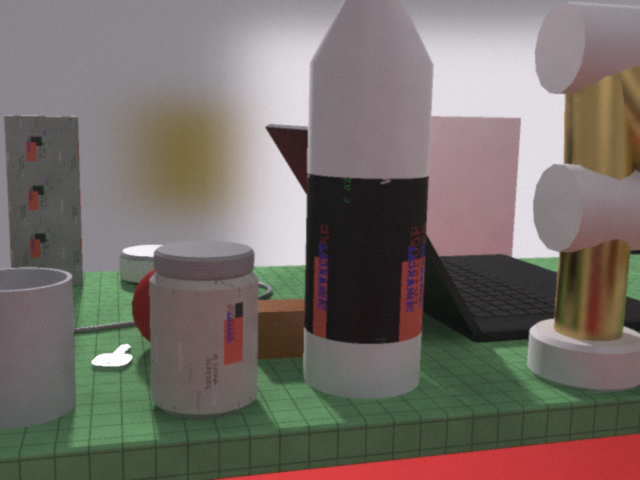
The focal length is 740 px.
Question: In this photo, does the jar at x=204, y=329 lie less than 210 mm from the point the shot was taken from? (Y/N)
Answer: N

Question: Say which is nearer to the lens: the block at x=281, y=328 or the box at x=44, y=193.
Answer: The block

Question: Distance of the key at x=113, y=360 from the lens? Roughly is fine.
Answer: Roughly 579 mm

Question: Estimate the camera's range to point x=510, y=154. Roughly is fine.
Answer: Roughly 2735 mm

Question: Which is farther away in this picture, point x=609, y=294 or point x=138, y=462?
Answer: Point x=609, y=294

Question: What is the direct line distance between the box at x=44, y=193 and the block at x=281, y=328? Roughly is fine.
Answer: Roughly 363 mm

Question: What is the true 3D distance from the jar at x=204, y=329 to the key at x=113, y=360? Roughly is fine.
Answer: Roughly 150 mm

Question: which one closer to camera, point x=434, y=458 or point x=416, y=295?
Answer: Point x=416, y=295

